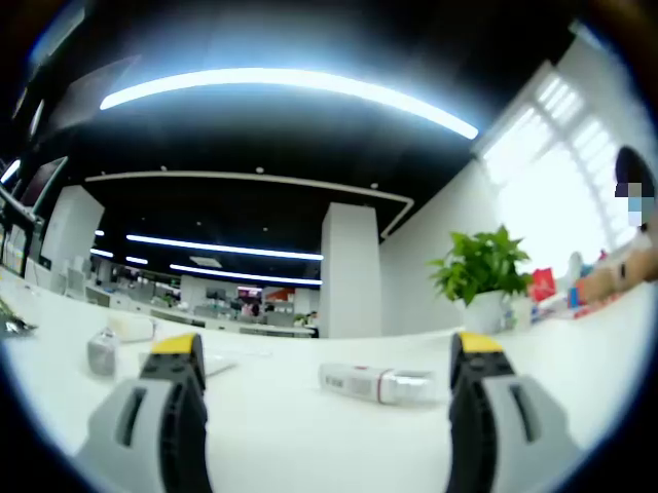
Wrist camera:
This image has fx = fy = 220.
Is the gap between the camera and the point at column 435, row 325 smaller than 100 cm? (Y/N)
N.

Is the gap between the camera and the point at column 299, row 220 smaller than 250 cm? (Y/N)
N.

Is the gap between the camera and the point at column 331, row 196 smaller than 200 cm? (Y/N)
N.

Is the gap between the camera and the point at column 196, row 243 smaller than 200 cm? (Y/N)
N.

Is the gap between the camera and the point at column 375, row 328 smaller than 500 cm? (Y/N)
Y.

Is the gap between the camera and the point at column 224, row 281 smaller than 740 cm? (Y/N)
Y.

